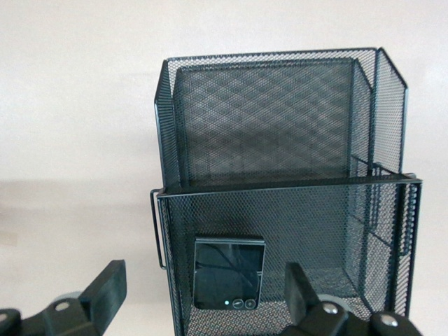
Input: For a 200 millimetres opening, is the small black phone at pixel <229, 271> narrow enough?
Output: Yes.
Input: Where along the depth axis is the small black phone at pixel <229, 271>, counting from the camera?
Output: 11.0 inches.
